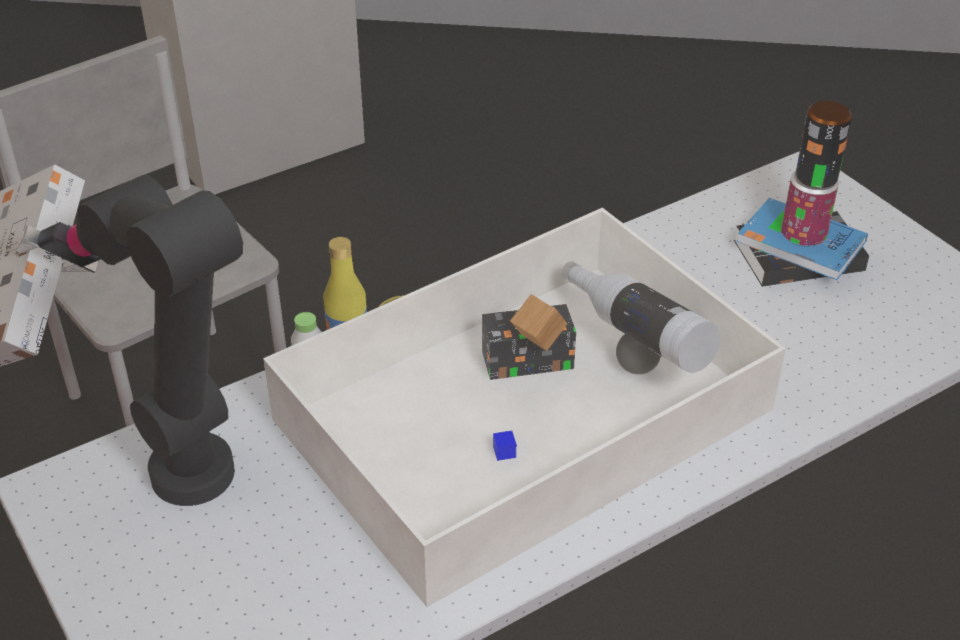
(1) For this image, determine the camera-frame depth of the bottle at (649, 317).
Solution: 184 centimeters
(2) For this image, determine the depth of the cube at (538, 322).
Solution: 185 centimeters
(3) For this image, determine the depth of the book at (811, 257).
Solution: 209 centimeters
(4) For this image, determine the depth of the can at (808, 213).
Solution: 207 centimeters
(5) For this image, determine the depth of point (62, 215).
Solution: 188 centimeters
